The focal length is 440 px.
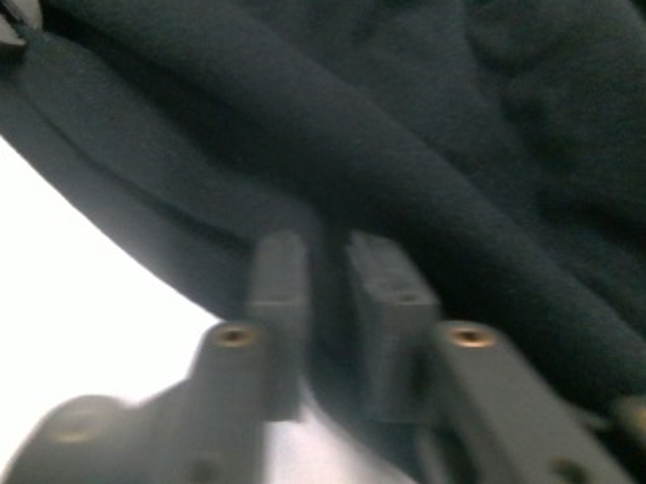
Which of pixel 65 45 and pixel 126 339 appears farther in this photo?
pixel 65 45

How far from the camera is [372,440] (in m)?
0.094

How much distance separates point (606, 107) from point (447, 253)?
6.9cm

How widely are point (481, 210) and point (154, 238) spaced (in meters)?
0.080

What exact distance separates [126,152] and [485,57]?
0.411ft

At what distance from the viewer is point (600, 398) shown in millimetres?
91

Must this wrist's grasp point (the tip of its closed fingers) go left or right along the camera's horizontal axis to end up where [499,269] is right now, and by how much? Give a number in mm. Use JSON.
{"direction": "right", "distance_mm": 39}

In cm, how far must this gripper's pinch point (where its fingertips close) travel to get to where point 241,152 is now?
3.9

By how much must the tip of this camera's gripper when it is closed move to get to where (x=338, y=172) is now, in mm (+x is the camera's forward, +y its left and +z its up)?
(-7, -5, 23)

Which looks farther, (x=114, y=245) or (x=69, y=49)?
(x=69, y=49)

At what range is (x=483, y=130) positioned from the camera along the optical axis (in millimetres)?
138

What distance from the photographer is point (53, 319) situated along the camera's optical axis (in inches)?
4.47

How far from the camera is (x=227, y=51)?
4.37 inches

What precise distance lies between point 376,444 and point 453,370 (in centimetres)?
3.8

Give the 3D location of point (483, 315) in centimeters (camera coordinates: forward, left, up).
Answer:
(10.0, -3.5, -1.6)

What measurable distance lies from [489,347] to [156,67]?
4.56 inches

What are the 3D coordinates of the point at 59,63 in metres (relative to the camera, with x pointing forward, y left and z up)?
(0.136, 0.087, 0.059)

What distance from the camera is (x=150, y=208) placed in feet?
0.381

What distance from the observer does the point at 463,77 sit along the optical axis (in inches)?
5.94

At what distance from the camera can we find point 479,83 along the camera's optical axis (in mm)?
150

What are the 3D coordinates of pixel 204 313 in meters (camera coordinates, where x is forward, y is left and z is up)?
(0.103, 0.028, -0.017)

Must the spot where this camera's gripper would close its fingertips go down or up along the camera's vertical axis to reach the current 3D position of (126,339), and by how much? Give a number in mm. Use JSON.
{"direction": "down", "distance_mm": 20}

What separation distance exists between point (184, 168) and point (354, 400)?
0.077 m

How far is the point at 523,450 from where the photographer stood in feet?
0.170

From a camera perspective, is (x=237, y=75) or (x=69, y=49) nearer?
(x=237, y=75)
